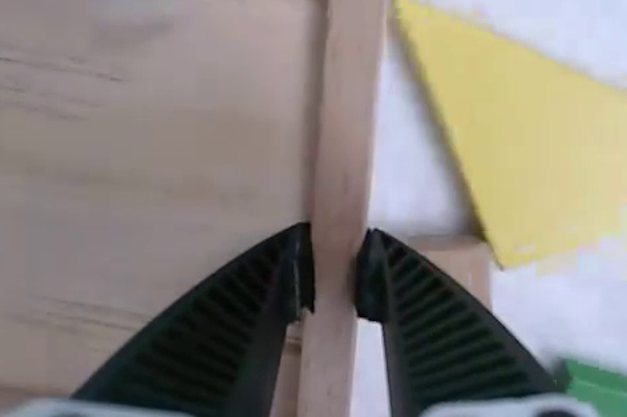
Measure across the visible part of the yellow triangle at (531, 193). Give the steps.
Actual size: about 4.5 cm
Edges: (500, 264), (585, 73)
Size in the image = sqrt((585 - 500)^2 + (264 - 73)^2) = 209 px
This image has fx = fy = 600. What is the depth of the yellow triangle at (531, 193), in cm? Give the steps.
Distance from the camera = focal length * actual size / size in the image = 600 * 4.5 / 209 = 12.9 cm
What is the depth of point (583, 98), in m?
0.126
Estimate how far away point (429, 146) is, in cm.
13.7
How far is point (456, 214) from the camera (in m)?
0.142
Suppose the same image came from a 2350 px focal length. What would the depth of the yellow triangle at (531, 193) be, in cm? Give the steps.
Distance from the camera = focal length * actual size / size in the image = 2350 * 4.5 / 209 = 50.6 cm
